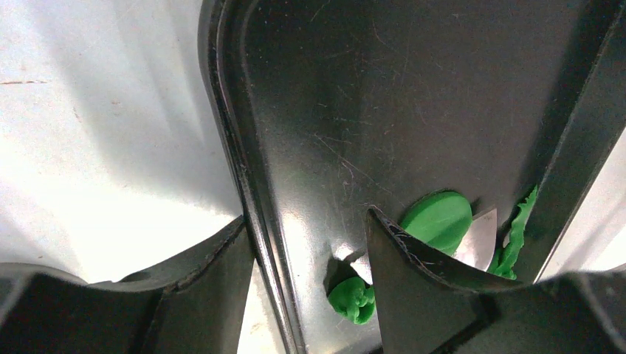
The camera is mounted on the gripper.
Side offset from my fingertips to the matte black tray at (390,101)? Reply in plain English. 3.7 cm to the right, approximately.
how far forward along the tool axis is the matte black tray relative to the finger tips
Reply in plain English. 3.9 cm ahead.
